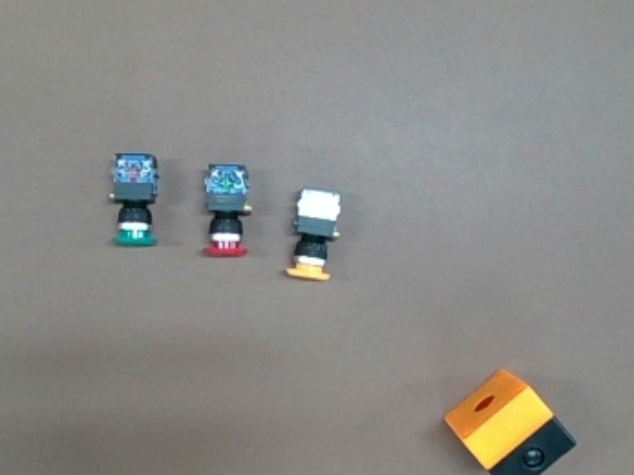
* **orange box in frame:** Y
